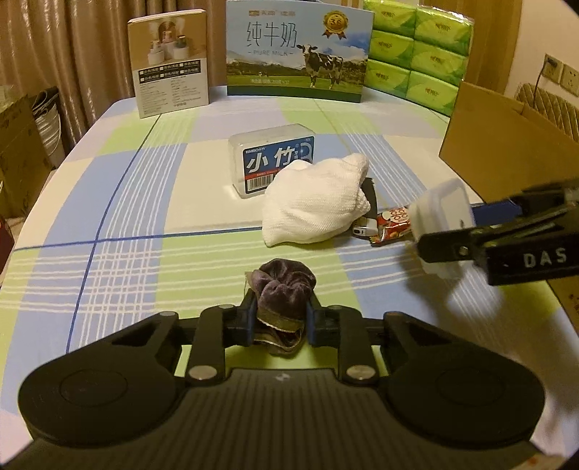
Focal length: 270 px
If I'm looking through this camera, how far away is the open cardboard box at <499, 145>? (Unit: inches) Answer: 9.5
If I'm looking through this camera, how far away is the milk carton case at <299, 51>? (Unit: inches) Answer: 16.8
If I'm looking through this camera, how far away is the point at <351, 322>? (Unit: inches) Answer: 3.6
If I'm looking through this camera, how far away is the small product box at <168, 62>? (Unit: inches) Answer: 14.2
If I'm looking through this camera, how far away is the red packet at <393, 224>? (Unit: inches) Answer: 9.0
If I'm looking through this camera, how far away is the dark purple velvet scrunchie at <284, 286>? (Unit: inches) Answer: 5.4
